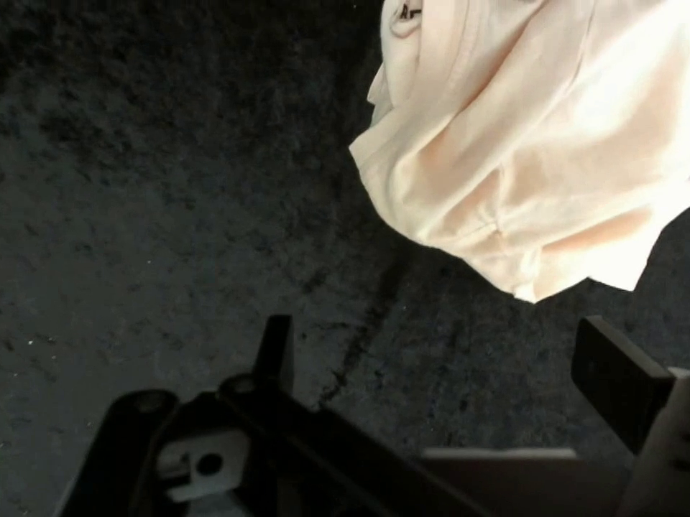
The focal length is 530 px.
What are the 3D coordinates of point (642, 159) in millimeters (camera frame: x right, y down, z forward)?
(123, -41, 221)

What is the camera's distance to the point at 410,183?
0.21 m

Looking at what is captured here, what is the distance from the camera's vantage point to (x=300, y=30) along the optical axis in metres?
0.26

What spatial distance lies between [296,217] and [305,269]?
3.0 cm

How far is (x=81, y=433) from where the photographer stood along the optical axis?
1.068 feet

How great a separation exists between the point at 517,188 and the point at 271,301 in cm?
15.4

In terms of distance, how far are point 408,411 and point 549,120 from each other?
0.19m

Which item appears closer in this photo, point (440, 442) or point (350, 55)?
point (350, 55)

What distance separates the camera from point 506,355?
31.5 centimetres

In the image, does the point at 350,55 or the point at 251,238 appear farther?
the point at 251,238

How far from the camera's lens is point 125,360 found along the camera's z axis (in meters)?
0.31

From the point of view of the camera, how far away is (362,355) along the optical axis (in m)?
0.31

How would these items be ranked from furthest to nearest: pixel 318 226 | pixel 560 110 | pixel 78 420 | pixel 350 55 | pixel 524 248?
pixel 78 420, pixel 318 226, pixel 350 55, pixel 524 248, pixel 560 110

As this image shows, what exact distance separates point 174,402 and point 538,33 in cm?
17.4

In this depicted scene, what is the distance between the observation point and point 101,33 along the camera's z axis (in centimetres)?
26.2

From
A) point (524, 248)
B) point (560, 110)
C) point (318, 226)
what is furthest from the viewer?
point (318, 226)

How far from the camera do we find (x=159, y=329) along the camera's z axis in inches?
12.17

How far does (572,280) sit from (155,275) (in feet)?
0.75

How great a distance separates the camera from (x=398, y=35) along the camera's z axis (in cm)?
21.4

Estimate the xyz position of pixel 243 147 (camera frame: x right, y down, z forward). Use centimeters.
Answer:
(-5.4, -5.9, 28.0)

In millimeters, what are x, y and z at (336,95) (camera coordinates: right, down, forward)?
(-4, -85, 273)
